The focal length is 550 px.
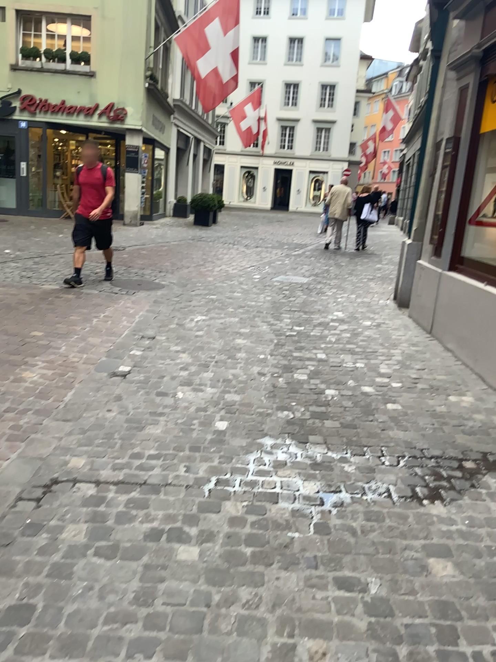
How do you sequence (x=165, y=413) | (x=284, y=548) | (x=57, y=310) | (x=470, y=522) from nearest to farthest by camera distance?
(x=284, y=548), (x=470, y=522), (x=165, y=413), (x=57, y=310)

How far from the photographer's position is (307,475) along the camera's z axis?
2.65 metres

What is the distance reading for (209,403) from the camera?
3463mm

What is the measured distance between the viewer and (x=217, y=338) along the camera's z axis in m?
4.73

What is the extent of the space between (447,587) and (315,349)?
279 centimetres

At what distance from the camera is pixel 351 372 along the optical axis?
165 inches

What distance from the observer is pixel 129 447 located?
2844 mm

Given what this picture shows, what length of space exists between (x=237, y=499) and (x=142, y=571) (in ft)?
1.92

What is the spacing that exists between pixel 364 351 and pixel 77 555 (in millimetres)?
3159

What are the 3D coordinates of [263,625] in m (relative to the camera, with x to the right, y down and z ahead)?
(0.05, 0.95, 1.73)

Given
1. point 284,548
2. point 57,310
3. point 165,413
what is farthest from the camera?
point 57,310

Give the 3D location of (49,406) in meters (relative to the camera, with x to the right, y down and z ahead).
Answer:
(-1.19, 0.49, 3.30)

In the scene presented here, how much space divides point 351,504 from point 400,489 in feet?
0.97

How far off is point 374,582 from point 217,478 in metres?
0.89

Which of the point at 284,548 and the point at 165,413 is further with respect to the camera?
the point at 165,413

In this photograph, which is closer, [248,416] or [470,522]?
[470,522]

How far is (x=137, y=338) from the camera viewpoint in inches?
180

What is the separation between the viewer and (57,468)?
8.54ft

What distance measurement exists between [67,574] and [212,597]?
0.52 metres

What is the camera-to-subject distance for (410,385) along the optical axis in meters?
4.04

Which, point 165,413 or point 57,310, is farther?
point 57,310

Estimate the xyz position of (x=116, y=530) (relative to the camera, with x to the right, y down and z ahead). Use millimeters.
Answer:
(-514, 811, 2160)

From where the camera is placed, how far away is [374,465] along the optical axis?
2.78 metres
